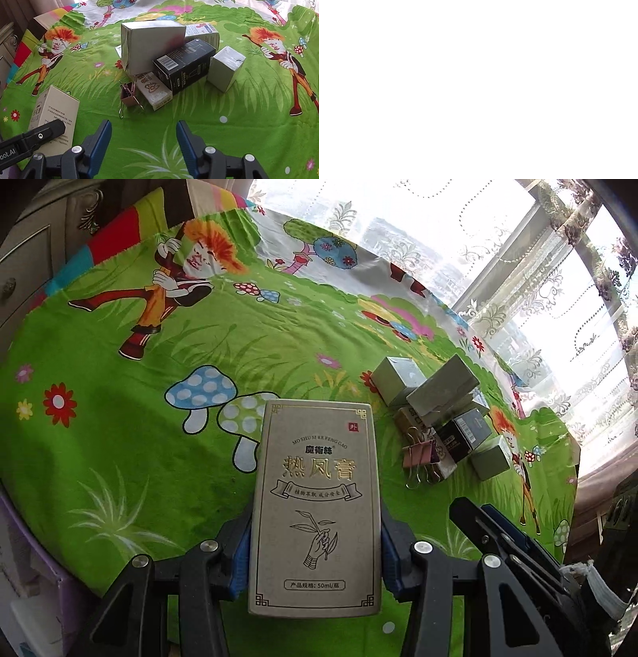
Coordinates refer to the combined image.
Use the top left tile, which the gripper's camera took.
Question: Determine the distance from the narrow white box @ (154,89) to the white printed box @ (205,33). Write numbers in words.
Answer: One hundred twenty-three millimetres

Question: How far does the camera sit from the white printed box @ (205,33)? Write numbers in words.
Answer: Two hundred millimetres

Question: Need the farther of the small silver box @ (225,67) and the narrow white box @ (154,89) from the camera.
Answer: The narrow white box

